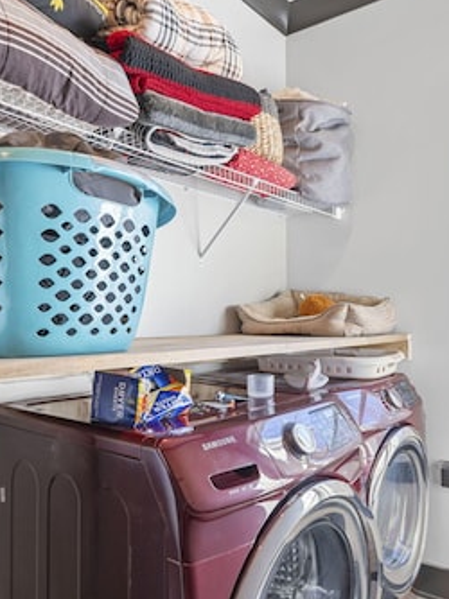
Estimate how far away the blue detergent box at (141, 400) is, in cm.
108.5
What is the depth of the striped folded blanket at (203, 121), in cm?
141.0
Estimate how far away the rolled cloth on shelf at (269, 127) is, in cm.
182.8
